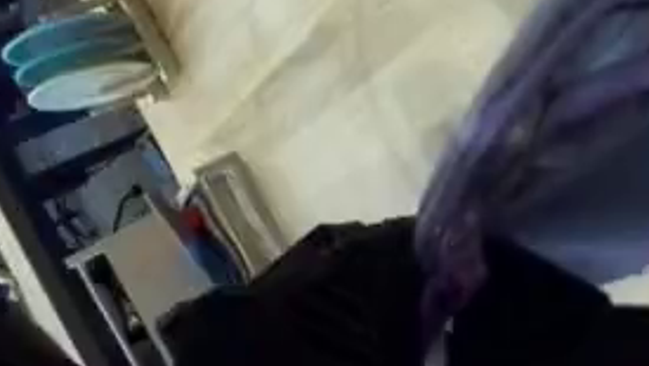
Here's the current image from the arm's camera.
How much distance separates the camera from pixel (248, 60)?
664 mm
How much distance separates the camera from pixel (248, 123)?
723 mm
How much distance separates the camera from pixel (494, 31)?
401 mm
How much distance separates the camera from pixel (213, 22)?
688 mm
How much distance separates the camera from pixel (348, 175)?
610 mm
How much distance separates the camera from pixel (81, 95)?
833 mm
